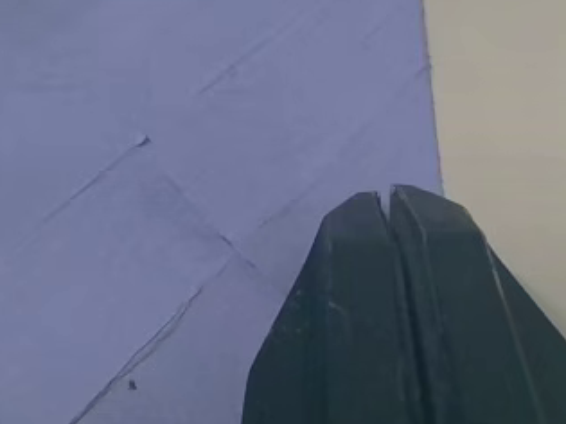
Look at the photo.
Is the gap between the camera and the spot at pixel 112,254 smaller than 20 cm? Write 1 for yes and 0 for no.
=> 1
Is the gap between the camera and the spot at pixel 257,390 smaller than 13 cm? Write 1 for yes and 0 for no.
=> 1
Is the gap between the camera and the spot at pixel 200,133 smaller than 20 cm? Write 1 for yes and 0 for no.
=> 1
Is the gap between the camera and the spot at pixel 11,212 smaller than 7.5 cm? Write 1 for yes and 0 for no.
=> 0
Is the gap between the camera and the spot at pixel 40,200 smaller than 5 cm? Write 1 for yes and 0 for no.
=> 0
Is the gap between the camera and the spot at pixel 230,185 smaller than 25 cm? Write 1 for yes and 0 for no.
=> 1
